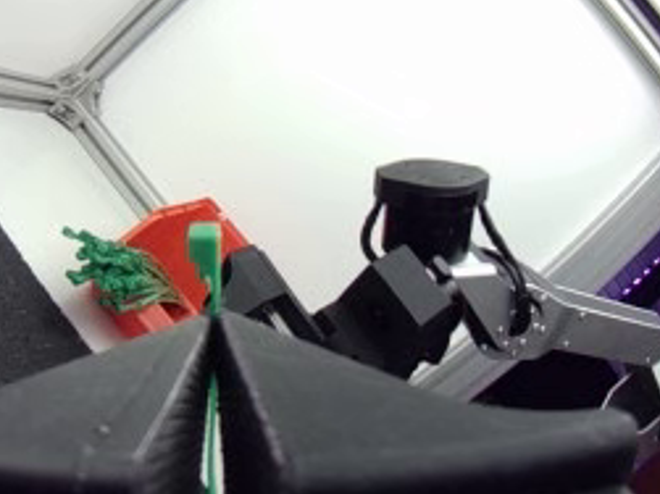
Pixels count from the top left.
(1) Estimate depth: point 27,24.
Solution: 66.4 centimeters
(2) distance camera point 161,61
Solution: 87.4 centimeters
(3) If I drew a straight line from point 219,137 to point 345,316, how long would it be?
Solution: 62.6 centimeters
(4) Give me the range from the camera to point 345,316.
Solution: 31.9 centimeters
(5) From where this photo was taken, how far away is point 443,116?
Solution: 85.2 centimeters
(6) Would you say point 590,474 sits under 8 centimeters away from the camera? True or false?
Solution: true
